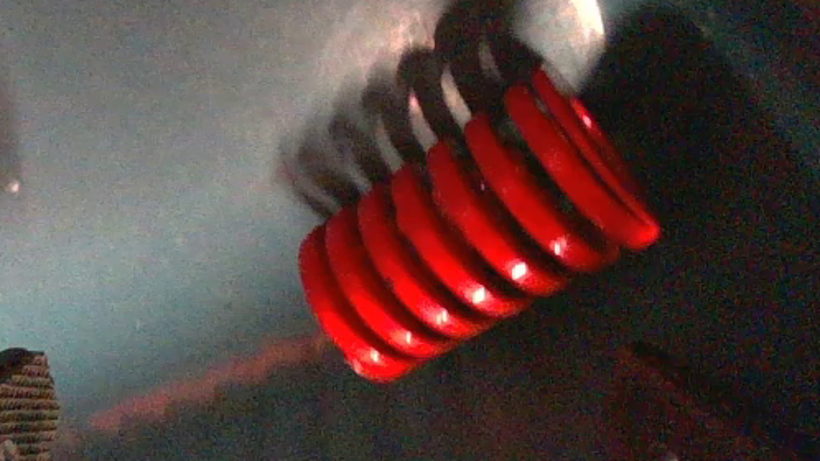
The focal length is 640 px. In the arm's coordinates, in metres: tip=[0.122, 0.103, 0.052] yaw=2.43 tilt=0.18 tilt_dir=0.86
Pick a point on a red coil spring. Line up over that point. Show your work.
Red coil spring: at (447, 251)
Spot straight below the gripper: (332, 338)
Error right in the image ≈ 0.018 m
Error up in the image ≈ 0.018 m
Image right, in the arm's axes = (cos(yaw), sin(yaw)) = (cos(2.43), sin(2.43)) = (-0.757, 0.653)
Image up, in the arm's axes = (-sin(yaw), cos(yaw)) = (-0.653, -0.757)
Move = error right × image right + error up × image up = 0.018 × (-0.757, 0.653) + 0.018 × (-0.653, -0.757) = (-0.025, -0.002) m
New position = tip + move = (0.122, 0.103) + (-0.025, -0.002) = (0.097, 0.101) m
Length of the move = √((-0.025)² + (-0.002)²) = 0.025 m
Lined up already (within 0.02 m)? 0.025 ≥ 0.02, so no
